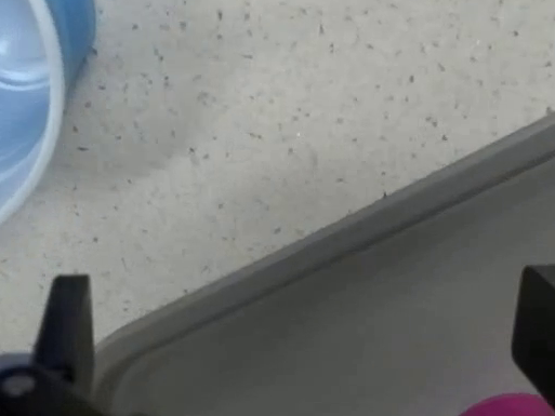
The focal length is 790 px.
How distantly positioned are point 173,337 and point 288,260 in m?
0.065

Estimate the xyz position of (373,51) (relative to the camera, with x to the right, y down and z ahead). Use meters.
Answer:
(0.033, -0.056, 0.290)

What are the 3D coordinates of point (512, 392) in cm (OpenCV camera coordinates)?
(9.4, 7.6, 34.1)

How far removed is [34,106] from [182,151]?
0.199 feet

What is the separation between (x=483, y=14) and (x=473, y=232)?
0.266 feet

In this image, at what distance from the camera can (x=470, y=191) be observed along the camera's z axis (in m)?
0.304

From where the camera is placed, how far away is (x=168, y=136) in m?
0.299

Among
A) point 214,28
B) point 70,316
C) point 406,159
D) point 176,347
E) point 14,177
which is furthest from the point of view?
point 176,347

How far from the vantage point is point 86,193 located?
0.306m

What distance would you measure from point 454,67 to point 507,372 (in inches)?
5.05

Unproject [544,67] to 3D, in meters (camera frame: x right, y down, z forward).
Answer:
(0.092, -0.049, 0.294)

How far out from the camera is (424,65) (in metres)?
0.292

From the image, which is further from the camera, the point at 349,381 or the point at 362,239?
the point at 349,381

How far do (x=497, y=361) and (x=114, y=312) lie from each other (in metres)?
0.157

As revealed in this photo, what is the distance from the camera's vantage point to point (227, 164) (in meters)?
0.304

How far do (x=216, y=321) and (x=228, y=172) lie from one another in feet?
0.212

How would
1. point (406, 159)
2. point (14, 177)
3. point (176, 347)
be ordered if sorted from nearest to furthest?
point (14, 177), point (406, 159), point (176, 347)

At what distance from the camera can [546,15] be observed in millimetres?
288

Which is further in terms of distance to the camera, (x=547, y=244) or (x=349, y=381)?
(x=349, y=381)

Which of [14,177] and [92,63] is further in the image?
[92,63]

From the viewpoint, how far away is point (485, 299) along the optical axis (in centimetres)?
32.5

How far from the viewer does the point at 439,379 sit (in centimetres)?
33.8

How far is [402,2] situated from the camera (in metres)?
0.284
